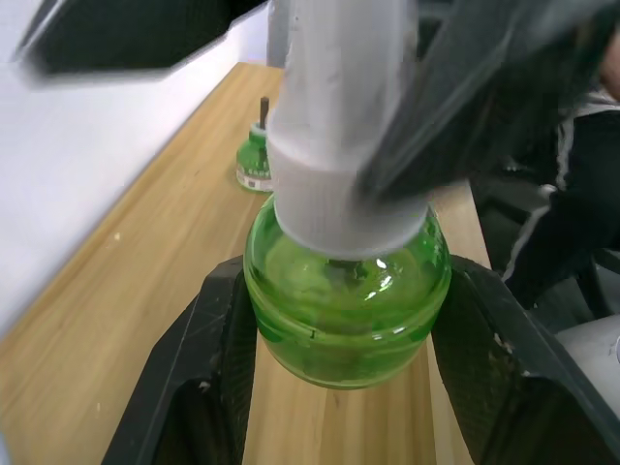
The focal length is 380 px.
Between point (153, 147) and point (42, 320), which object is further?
point (153, 147)

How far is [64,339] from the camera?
197mm

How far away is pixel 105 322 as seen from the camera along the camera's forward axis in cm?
20.6

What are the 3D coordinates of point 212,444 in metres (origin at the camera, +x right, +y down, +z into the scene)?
(-0.015, 0.034, 0.061)

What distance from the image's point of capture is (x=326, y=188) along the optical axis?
54mm

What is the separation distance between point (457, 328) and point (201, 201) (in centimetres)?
24.6

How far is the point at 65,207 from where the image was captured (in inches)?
8.99

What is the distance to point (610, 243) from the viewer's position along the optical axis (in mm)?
841

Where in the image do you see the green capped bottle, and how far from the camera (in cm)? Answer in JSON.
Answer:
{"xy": [347, 291], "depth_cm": 6.6}

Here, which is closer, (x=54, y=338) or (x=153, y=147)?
(x=54, y=338)

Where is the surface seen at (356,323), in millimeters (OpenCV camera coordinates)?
(9, 16, 67)

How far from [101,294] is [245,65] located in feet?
1.251

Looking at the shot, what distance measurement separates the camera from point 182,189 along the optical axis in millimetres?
295

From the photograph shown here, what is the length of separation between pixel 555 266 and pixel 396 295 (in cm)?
101.3

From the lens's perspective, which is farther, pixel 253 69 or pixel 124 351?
pixel 253 69

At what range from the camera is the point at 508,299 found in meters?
0.067

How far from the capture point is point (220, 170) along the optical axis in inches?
12.66

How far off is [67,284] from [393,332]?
21.9cm
